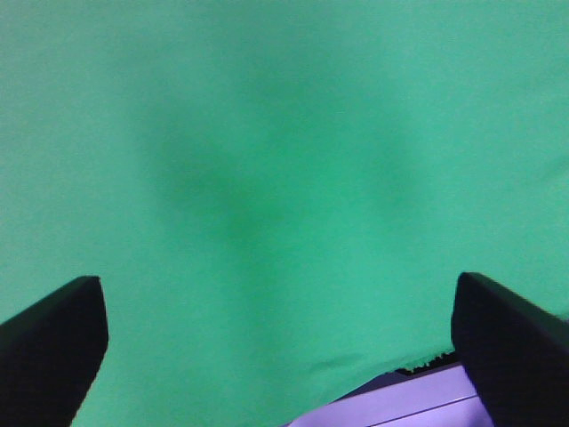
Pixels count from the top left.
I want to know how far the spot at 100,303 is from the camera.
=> 11.6 centimetres
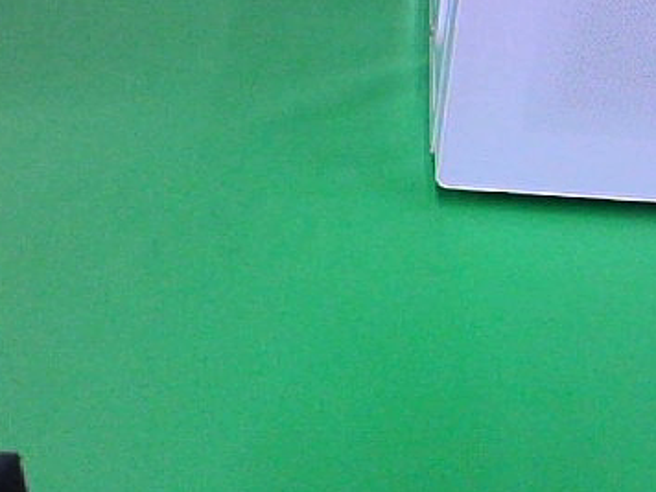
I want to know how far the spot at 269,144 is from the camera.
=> 53.2 centimetres
